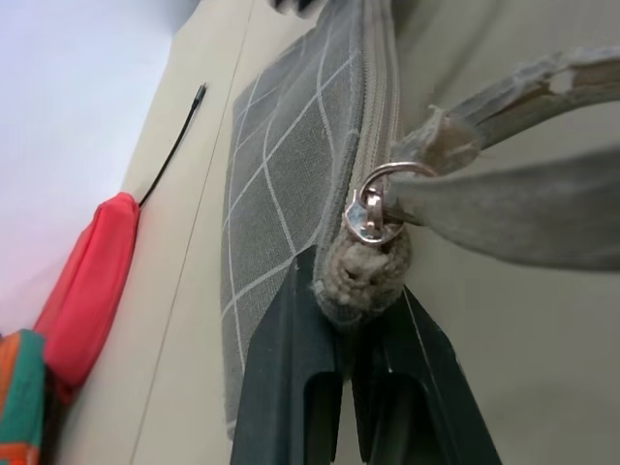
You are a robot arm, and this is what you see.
From the viewpoint of this photo, pixel (39, 413) is 306 mm away.
Judging by eye, the frayed grey strap @ (503, 199) is 53 mm from the camera.
As the crow flies, pixel (341, 233) to the frayed grey strap @ (503, 199) is 28 mm.
The depth of pixel (348, 326) is 64 mm.
